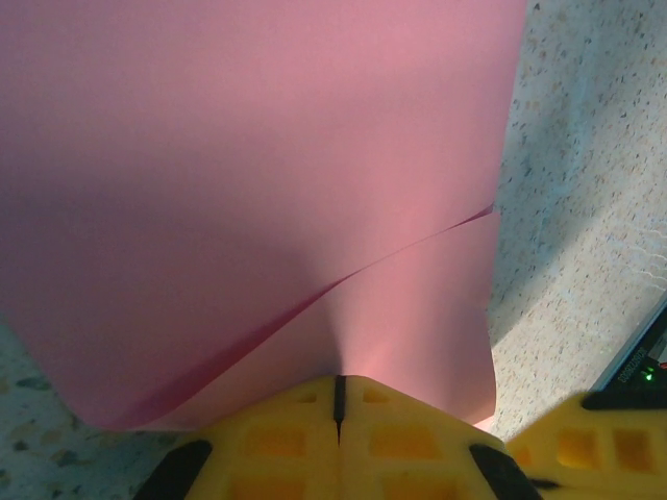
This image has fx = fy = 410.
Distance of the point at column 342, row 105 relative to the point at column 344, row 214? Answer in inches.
0.8 inches
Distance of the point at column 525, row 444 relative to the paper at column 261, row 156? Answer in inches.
4.1 inches
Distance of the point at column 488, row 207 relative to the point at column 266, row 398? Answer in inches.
3.0 inches
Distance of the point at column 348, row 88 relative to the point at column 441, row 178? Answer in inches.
1.4 inches
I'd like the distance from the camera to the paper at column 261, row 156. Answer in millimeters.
62 millimeters
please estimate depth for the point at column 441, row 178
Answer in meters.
0.092 meters
